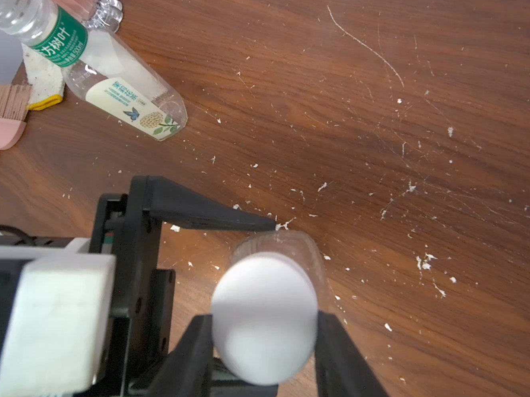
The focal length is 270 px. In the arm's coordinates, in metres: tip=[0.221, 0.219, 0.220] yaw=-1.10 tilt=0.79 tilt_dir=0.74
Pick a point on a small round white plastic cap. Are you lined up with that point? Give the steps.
Small round white plastic cap: pixel (264, 306)
Spot straight below the gripper: (256, 328)
Offset right in the image ~ 0.004 m
Offset up in the image ~ 0.007 m
Image right, in the arm's axes = (cos(yaw), sin(yaw)) = (cos(-1.10), sin(-1.10)) = (0.454, -0.891)
Image up, in the arm's axes = (-sin(yaw), cos(yaw)) = (0.891, 0.454)
Move = offset right * image right + offset up * image up = 0.004 * (0.454, -0.891) + 0.007 * (0.891, 0.454) = (0.008, 0.000) m
Target = tip + move = (0.221, 0.219) + (0.008, 0.000) = (0.229, 0.219) m
Length of the move = sqrt(0.008**2 + 0.000**2) = 0.008 m
Lined up (within 0.02 m)? 0.008 < 0.02, so yes
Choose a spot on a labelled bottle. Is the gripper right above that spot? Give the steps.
Labelled bottle: pixel (110, 78)
Spot straight below the gripper: (256, 328)
Offset right in the image ~ -0.167 m
Offset up in the image ~ 0.181 m
Image right, in the arm's axes = (cos(yaw), sin(yaw)) = (cos(-1.10), sin(-1.10)) = (0.454, -0.891)
Image up, in the arm's axes = (-sin(yaw), cos(yaw)) = (0.891, 0.454)
Move = offset right * image right + offset up * image up = -0.167 * (0.454, -0.891) + 0.181 * (0.891, 0.454) = (0.085, 0.231) m
Target = tip + move = (0.221, 0.219) + (0.085, 0.231) = (0.306, 0.450) m
Length of the move = sqrt(0.085**2 + 0.231**2) = 0.246 m
Lined up (within 0.02 m)? 0.246 >= 0.02, so no
